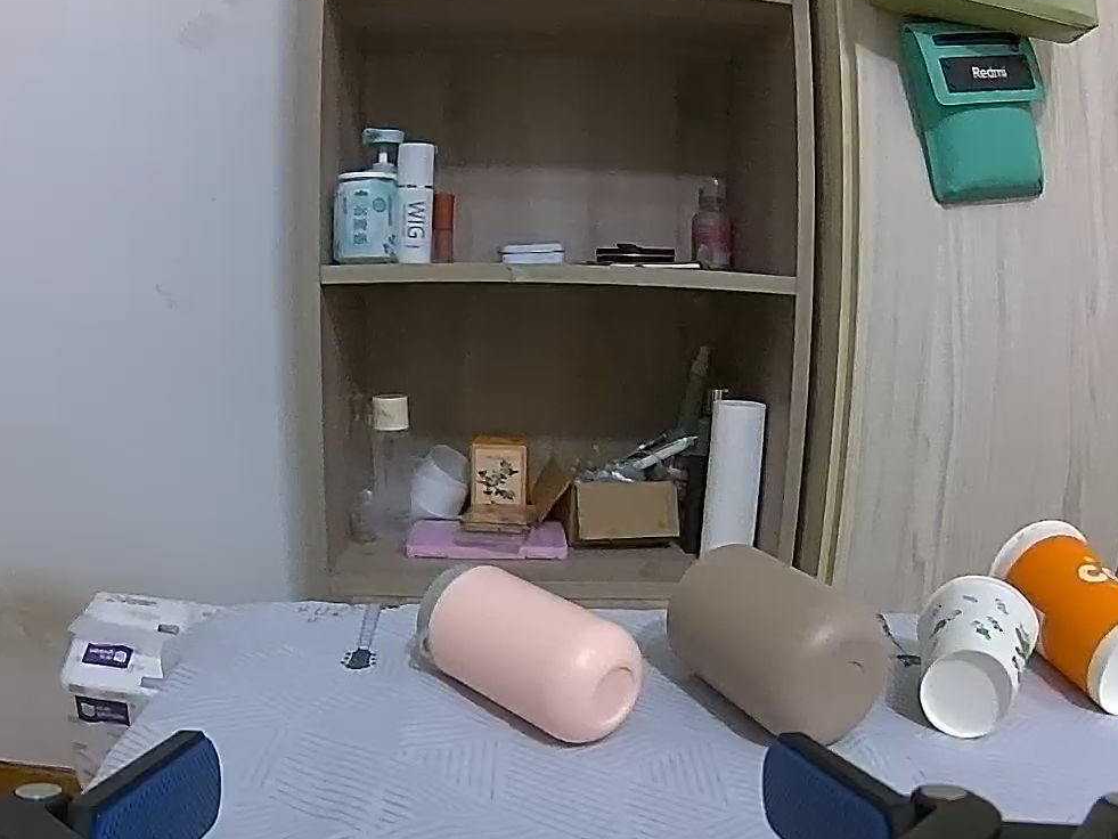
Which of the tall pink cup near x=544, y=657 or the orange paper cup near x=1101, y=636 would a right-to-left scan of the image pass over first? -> the orange paper cup
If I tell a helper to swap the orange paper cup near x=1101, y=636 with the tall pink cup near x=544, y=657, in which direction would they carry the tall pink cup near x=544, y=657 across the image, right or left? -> right
